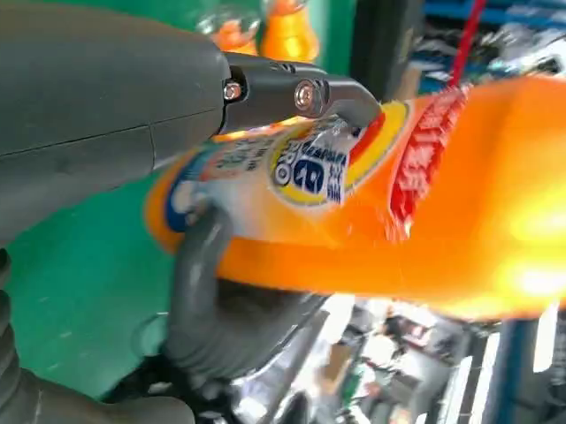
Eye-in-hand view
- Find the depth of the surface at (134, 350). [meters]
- approximately 0.497 meters
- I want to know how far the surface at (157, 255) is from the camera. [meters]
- approximately 0.479 meters
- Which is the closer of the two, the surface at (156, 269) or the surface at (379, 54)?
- the surface at (156, 269)
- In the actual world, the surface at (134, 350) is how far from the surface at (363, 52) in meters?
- approximately 0.747 meters
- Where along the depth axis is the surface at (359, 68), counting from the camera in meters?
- approximately 0.872 meters
